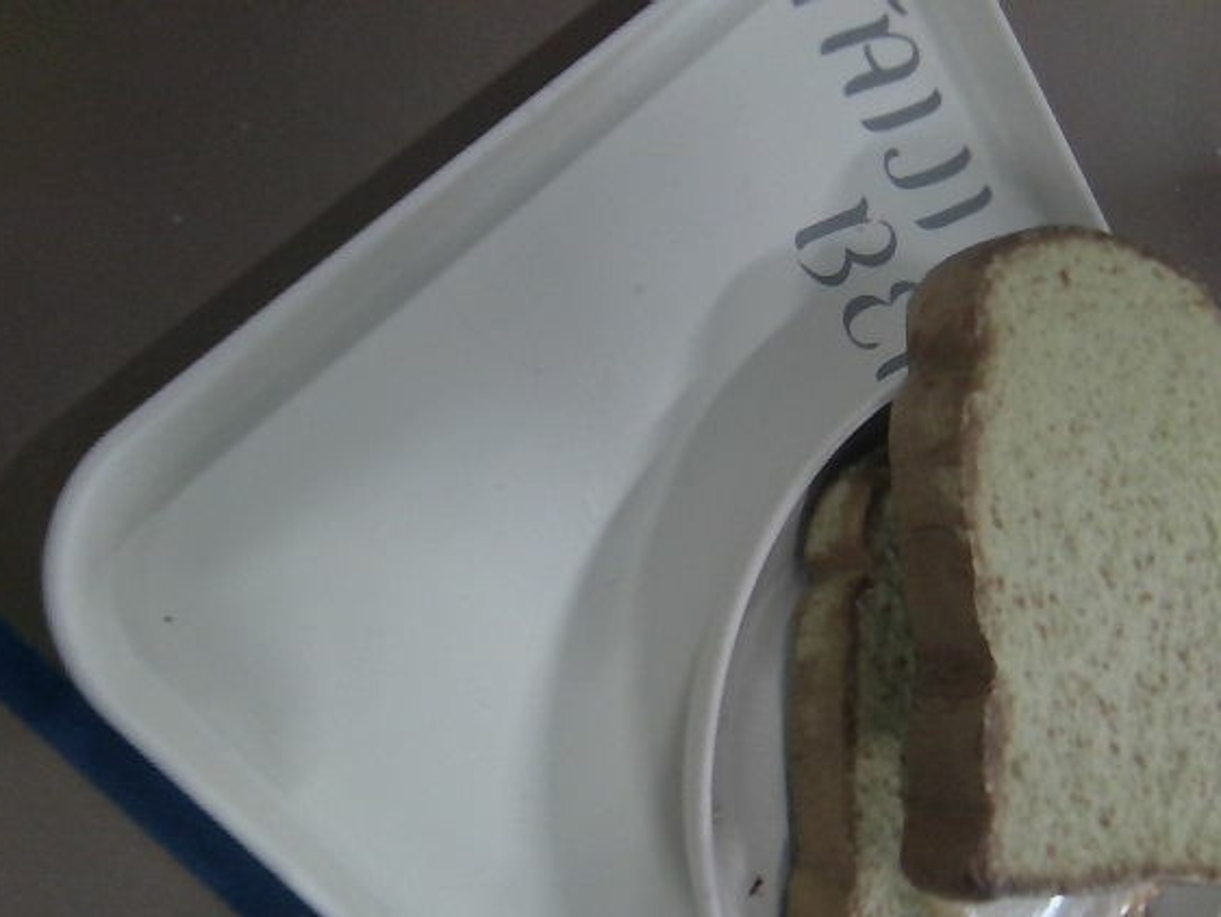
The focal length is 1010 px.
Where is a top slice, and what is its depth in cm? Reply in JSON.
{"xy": [1054, 435], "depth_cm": 21.0}
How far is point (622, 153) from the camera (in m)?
0.220
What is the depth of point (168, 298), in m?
0.179
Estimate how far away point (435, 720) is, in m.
0.203
